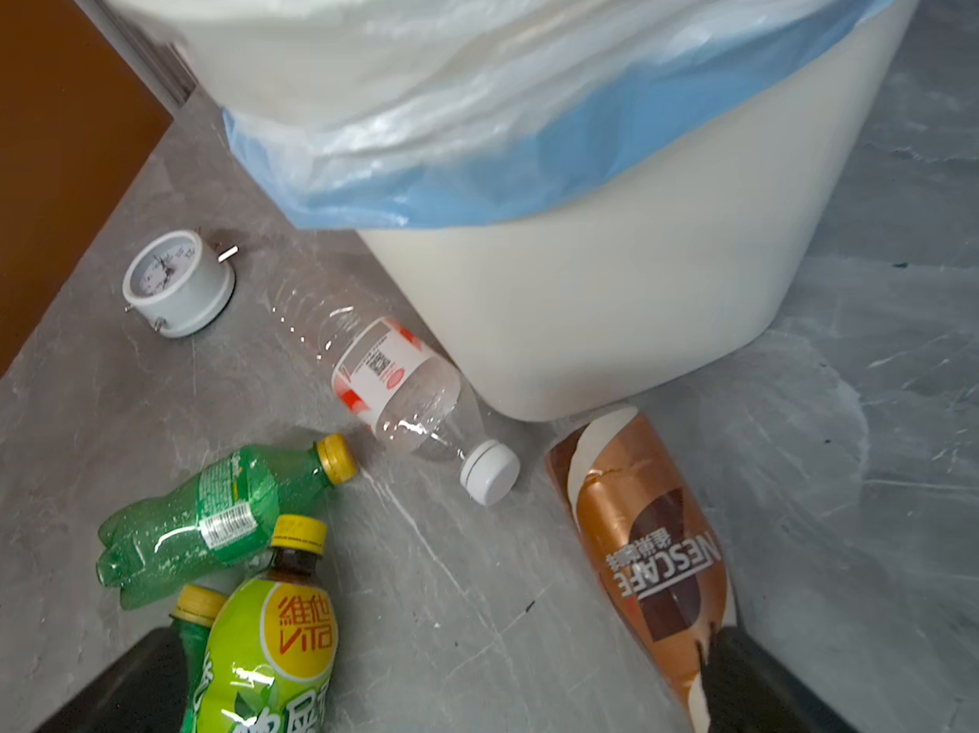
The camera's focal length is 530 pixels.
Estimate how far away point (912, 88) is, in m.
0.356
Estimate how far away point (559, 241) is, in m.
0.181
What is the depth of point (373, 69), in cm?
10.2
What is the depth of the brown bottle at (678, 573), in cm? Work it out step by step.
True size ≈ 5.1 cm
Opposite edges: (617, 607), (721, 551)
Size in the image = √((721 - 617)² + (607 - 551)²) = 118 px
Distance from the camera = focal length × true size / size in the image = 530 × 5.1 / 118 = 22.9 cm
